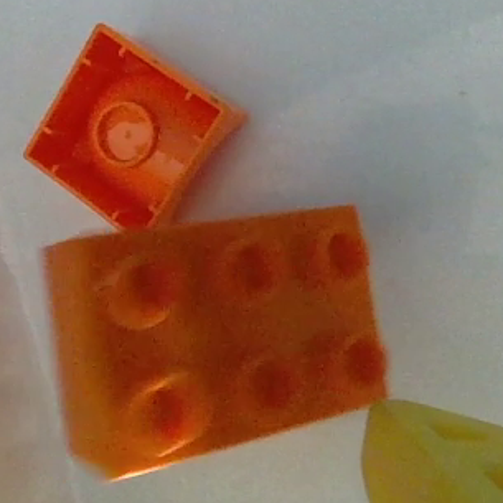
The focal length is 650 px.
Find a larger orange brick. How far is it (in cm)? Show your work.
Location: (216, 337)
Edge pixels: (201, 223), (232, 445)
Span in the image = sqrt((232 - 201)^2 + (445 - 223)^2) = 224 px
Actual span: about 3.6 cm
Depth = focal length * actual span / span in the image = 650 * 3.6 / 224 = 10.4 cm
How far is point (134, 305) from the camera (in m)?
0.101
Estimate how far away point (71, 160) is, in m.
0.133
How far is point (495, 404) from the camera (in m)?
0.125
